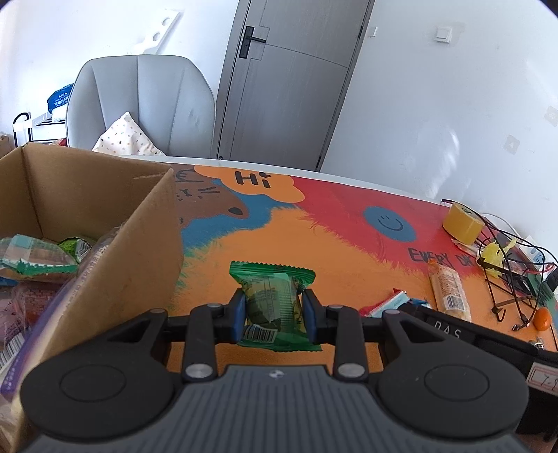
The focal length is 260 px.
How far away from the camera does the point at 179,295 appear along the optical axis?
0.616ft

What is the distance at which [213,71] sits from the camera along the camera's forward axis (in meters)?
1.38

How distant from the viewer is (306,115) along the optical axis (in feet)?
5.52

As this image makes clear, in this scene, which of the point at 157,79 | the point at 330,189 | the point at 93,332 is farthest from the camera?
the point at 157,79

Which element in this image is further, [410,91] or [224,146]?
[224,146]

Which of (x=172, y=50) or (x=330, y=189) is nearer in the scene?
(x=330, y=189)

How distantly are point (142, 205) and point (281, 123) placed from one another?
1756 millimetres

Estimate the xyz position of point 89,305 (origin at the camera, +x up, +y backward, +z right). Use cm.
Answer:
(-2.4, -6.6, -6.1)

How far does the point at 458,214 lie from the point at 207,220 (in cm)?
41.7

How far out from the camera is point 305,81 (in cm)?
151.6

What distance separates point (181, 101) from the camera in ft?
2.23

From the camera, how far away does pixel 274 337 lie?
0.404 feet

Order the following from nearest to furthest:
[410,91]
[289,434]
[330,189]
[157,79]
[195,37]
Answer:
1. [289,434]
2. [330,189]
3. [157,79]
4. [410,91]
5. [195,37]

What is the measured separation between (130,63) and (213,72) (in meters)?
0.97

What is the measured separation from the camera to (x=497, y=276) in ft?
1.07

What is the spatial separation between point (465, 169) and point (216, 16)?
156.0 cm

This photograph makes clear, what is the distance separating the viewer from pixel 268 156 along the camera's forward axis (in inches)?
72.31

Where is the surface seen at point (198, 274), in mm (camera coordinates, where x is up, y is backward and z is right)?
(-35, -210, -65)

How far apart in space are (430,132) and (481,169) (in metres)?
0.31

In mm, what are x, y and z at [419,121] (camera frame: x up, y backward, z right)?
(496, -949, 636)

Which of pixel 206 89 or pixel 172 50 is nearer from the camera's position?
pixel 206 89

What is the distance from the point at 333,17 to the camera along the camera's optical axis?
1.23m

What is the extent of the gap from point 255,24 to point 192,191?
60.42 inches
